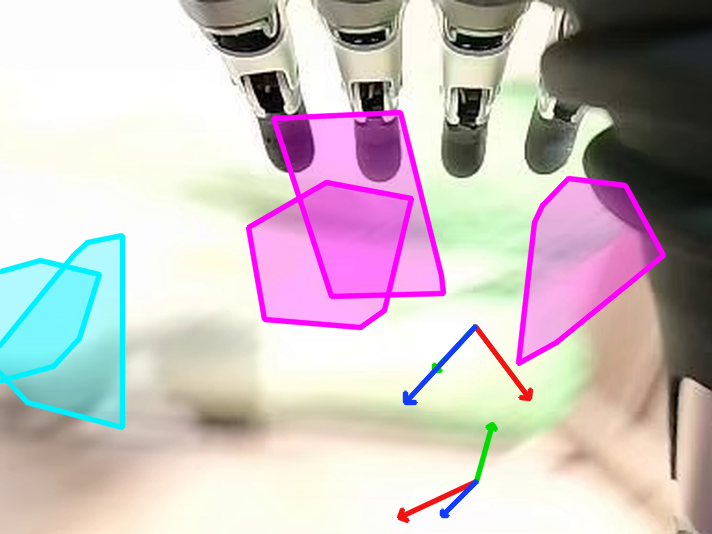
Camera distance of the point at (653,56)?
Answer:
Approx. 4.8 centimetres.
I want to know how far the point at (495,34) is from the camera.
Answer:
Approx. 12.5 centimetres.
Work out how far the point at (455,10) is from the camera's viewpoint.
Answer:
Approx. 11.4 centimetres.
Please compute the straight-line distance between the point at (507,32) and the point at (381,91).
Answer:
Approx. 3.7 centimetres.
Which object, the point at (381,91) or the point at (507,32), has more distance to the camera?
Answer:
The point at (381,91).
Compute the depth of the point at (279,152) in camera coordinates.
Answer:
Approx. 16.0 centimetres.
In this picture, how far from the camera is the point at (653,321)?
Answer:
Approx. 29.7 centimetres.
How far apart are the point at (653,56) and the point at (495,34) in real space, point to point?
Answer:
Approx. 8.3 centimetres.
